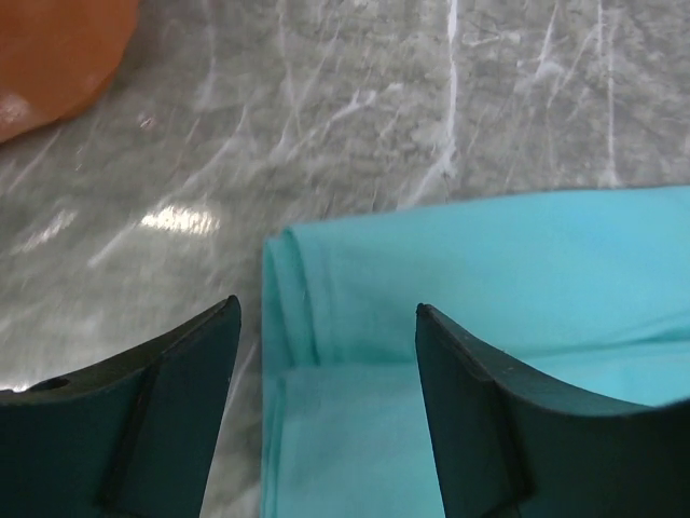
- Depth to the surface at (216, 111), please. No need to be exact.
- roughly 19 cm
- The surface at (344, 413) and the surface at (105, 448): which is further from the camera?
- the surface at (344, 413)
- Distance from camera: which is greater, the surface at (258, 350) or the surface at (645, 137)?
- the surface at (645, 137)
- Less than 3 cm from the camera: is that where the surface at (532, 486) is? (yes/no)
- no
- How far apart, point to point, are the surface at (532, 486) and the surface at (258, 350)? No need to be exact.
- roughly 15 cm
